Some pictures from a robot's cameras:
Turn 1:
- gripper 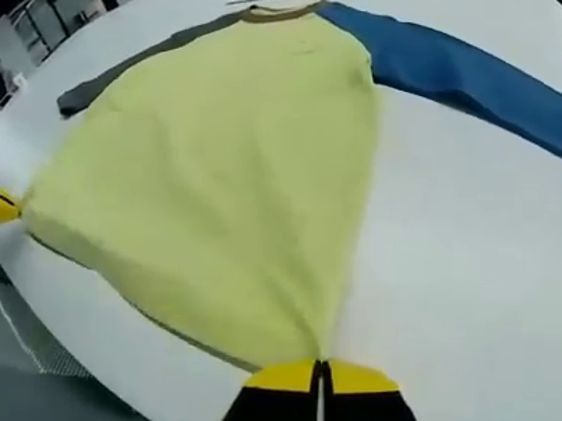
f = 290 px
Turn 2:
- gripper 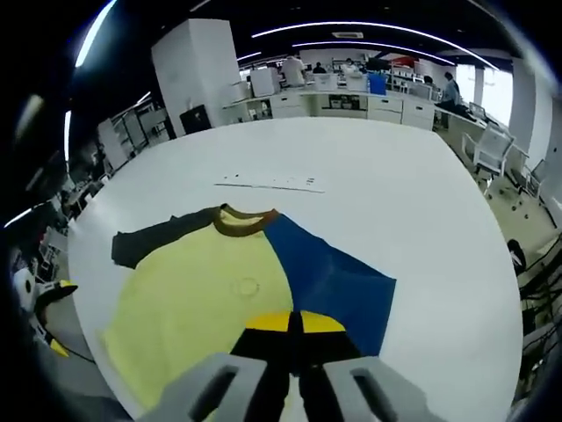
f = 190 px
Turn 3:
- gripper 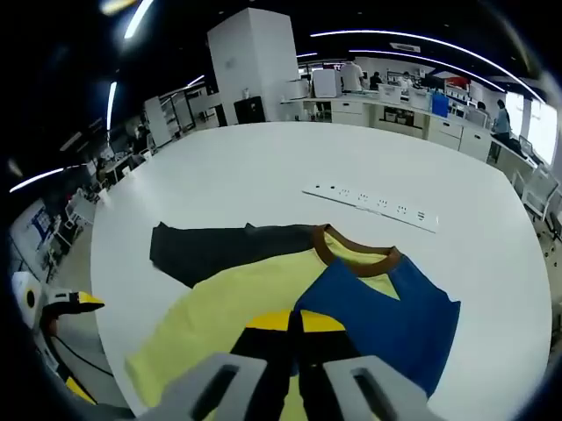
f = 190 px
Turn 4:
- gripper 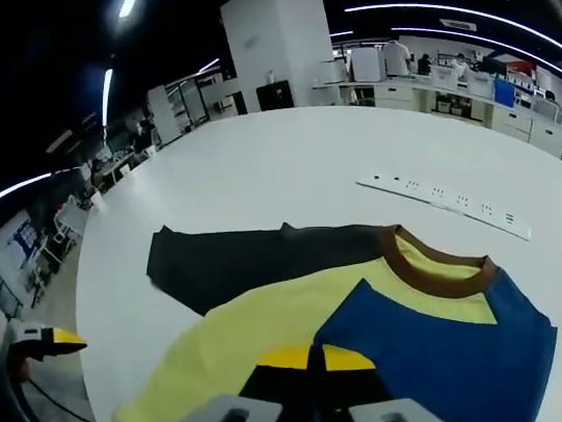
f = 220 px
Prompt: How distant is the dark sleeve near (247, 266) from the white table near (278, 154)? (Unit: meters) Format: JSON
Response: {"value_m": 0.353}

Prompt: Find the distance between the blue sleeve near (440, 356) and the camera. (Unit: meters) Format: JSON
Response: {"value_m": 0.106}

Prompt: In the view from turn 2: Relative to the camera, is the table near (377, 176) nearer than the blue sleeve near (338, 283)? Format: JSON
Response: {"value": false}

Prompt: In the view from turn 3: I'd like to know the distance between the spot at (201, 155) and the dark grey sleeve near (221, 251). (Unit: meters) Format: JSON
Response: {"value_m": 0.681}

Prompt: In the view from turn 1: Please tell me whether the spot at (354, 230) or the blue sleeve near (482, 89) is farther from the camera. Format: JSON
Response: {"value": "blue sleeve near (482, 89)"}

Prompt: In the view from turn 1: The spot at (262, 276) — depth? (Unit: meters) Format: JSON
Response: {"value_m": 0.154}

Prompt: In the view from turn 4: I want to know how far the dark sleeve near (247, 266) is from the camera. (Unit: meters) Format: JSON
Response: {"value_m": 0.254}

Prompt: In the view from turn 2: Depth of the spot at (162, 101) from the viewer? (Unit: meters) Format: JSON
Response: {"value_m": 2.015}

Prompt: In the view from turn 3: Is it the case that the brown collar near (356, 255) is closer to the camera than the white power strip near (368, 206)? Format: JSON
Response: {"value": true}

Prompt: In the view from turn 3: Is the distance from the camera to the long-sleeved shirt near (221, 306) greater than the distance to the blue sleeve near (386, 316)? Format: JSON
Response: {"value": true}

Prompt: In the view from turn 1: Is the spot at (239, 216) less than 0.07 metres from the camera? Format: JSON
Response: {"value": false}

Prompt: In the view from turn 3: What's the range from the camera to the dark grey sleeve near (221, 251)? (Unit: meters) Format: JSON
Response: {"value_m": 0.303}

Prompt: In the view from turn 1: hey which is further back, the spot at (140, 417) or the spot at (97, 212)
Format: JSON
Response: {"value": "spot at (97, 212)"}

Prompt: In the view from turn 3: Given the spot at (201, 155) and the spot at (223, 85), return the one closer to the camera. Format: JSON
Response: {"value": "spot at (201, 155)"}

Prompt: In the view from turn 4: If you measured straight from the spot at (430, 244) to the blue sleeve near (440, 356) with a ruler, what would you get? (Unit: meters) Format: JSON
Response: {"value_m": 0.134}

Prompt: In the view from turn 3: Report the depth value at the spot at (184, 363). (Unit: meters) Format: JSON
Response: {"value_m": 0.162}

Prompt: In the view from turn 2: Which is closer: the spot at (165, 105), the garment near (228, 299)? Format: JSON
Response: {"value": "garment near (228, 299)"}

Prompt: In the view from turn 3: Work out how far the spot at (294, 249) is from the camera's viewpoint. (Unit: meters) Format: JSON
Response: {"value_m": 0.285}

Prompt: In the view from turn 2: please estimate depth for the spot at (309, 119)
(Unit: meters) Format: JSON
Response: {"value_m": 0.767}

